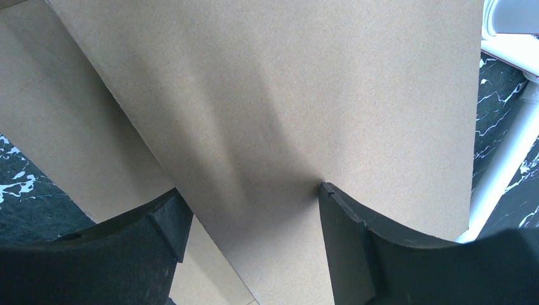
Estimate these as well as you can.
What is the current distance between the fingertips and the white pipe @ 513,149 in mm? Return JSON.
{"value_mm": 308}
